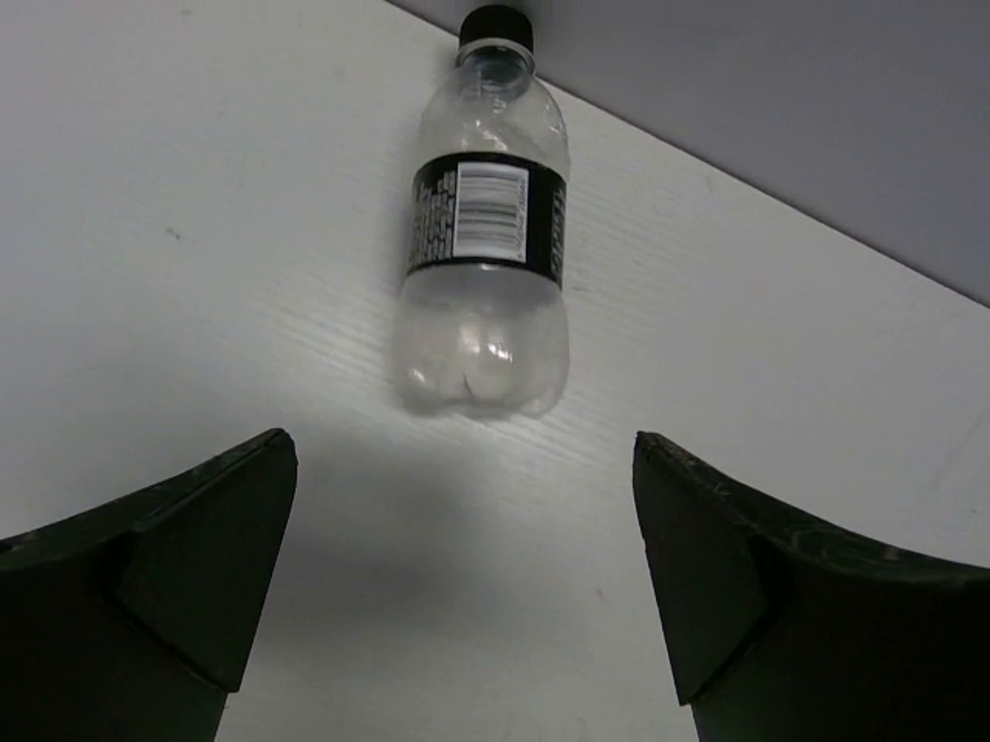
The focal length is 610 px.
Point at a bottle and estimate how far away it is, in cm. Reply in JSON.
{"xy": [483, 351], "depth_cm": 20.2}
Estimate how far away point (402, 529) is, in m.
0.24
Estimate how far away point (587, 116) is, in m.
0.27
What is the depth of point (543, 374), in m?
0.22
